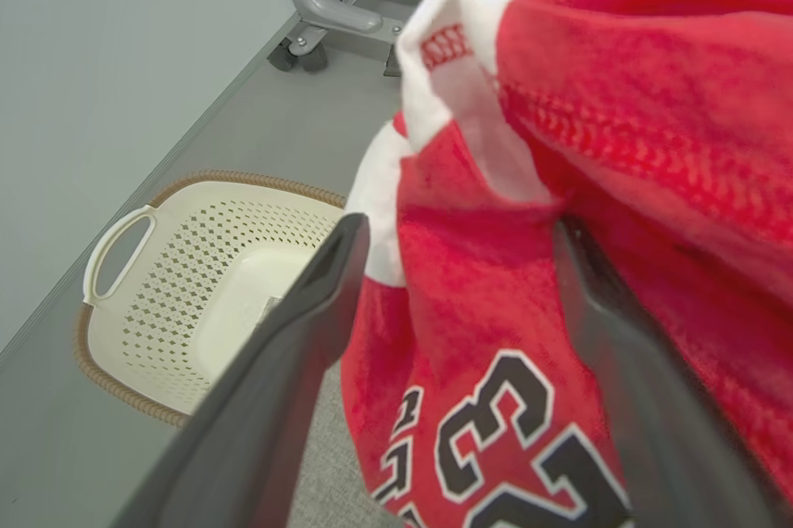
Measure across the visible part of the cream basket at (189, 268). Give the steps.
Real size: about 25.2 cm
Endpoints: (100, 384), (261, 176)
Size in the image = sqrt((261 - 100)^2 + (384 - 176)^2) = 263 px
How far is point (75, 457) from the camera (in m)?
0.526
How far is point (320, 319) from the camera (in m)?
0.077
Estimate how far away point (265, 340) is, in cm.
7.0
